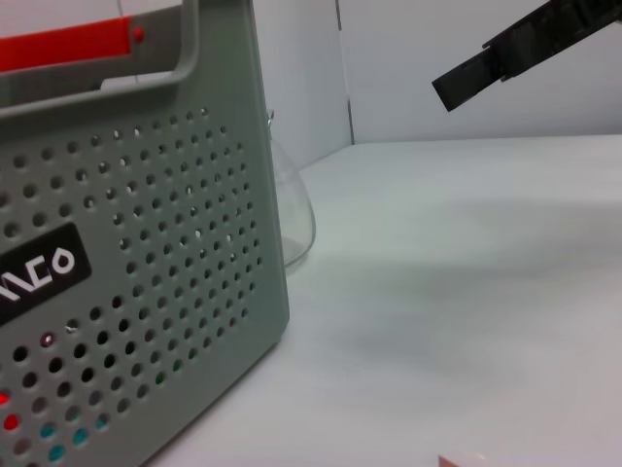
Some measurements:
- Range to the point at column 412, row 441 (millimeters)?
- about 254 mm
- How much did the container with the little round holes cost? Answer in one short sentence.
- I can't tell its price from the photo.
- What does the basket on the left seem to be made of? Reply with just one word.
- Plastic
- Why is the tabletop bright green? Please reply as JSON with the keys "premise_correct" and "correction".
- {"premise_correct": false, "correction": "The tabletop is white, not bright green."}
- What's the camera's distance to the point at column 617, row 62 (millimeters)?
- about 702 mm
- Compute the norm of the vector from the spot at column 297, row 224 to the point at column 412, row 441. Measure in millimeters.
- about 243 mm
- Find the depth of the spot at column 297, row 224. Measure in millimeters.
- about 470 mm
